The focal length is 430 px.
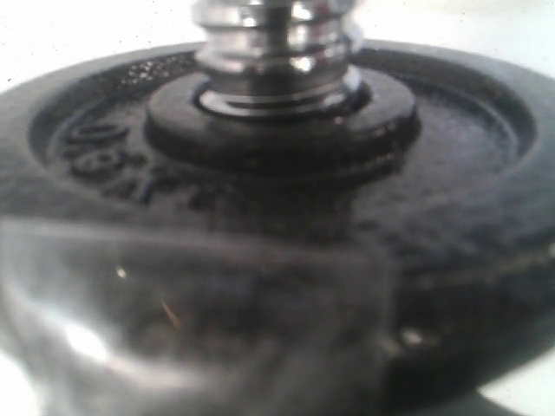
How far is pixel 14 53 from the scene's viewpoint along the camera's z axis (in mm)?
271

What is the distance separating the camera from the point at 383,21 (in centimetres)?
24.6

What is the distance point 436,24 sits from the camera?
0.240 metres

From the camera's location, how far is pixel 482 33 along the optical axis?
0.766 feet

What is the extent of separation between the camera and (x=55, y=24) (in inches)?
10.68

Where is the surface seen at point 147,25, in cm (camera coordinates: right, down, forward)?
(-7.8, -10.0, 26.3)

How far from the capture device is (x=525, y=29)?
0.753 feet

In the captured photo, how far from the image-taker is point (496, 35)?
0.761 feet

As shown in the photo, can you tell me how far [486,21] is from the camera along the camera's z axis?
234mm

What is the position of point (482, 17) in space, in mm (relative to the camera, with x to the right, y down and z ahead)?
(113, -93, 235)

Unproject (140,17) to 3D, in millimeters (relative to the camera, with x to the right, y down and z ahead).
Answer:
(-83, -105, 264)

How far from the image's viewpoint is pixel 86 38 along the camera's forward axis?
266 millimetres
